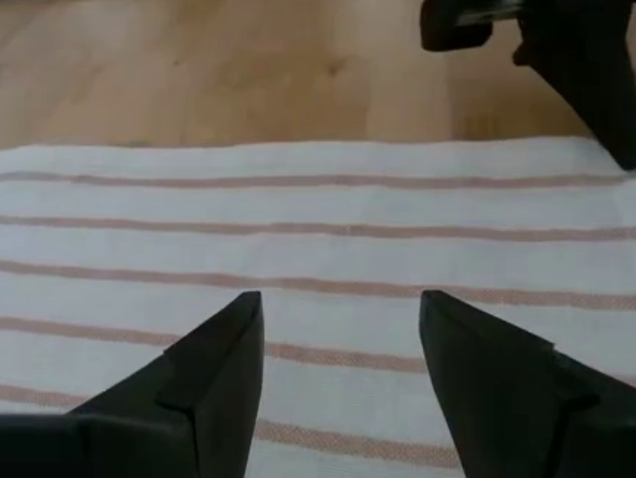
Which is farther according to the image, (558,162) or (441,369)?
(558,162)

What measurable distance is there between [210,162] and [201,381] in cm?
23.1

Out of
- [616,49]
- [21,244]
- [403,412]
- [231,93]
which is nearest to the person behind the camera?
[403,412]

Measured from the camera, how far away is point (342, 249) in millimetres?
223

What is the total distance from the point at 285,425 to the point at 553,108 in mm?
220

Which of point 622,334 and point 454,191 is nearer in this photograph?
point 622,334

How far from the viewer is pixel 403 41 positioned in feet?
1.113

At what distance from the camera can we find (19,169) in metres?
0.310

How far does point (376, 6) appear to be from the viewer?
381 millimetres

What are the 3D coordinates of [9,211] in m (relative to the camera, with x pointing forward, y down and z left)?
(0.283, -0.017, 0.190)

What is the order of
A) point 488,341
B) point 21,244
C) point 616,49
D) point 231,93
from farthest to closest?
point 231,93
point 21,244
point 616,49
point 488,341

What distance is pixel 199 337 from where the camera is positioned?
0.264ft

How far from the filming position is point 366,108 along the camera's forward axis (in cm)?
29.4

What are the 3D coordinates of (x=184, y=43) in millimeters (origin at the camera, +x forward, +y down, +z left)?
(393, -164, 113)

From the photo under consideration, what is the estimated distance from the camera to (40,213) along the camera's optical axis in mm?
276

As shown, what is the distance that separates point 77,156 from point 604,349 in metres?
0.310

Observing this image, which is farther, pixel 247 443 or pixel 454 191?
pixel 454 191

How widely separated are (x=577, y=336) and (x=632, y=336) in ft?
0.060

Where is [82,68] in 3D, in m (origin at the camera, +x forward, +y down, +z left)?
(0.393, -0.145, 0.200)

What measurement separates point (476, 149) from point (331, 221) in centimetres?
8.9

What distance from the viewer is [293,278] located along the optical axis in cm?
21.7

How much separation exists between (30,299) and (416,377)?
0.628ft

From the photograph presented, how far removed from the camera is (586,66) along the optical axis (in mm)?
216
